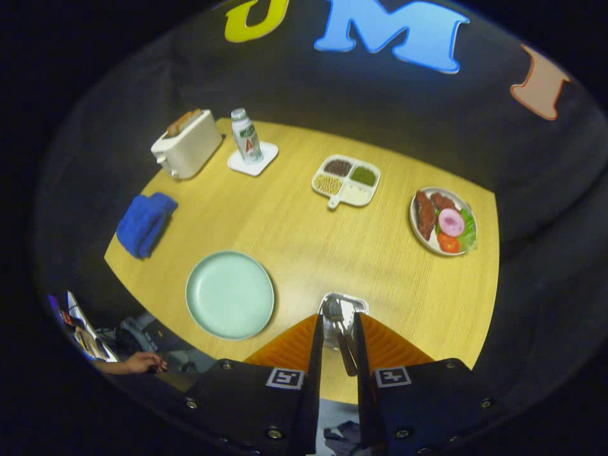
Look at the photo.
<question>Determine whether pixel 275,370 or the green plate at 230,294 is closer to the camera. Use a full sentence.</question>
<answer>Of pixel 275,370 and the green plate at 230,294, the one in front from the camera's view is pixel 275,370.</answer>
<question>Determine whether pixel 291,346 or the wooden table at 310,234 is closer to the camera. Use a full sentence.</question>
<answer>Of pixel 291,346 and the wooden table at 310,234, the one in front from the camera's view is pixel 291,346.</answer>
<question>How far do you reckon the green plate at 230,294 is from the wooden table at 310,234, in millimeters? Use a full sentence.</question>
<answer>As the crow flies, the green plate at 230,294 to the wooden table at 310,234 is 231mm.</answer>
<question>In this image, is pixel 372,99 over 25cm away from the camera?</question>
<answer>yes</answer>
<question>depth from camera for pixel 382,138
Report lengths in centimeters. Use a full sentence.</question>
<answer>The distance from the camera to pixel 382,138 is 54.0cm.</answer>
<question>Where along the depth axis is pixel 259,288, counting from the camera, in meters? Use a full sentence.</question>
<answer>The distance between the lens and pixel 259,288 is 0.399m.</answer>
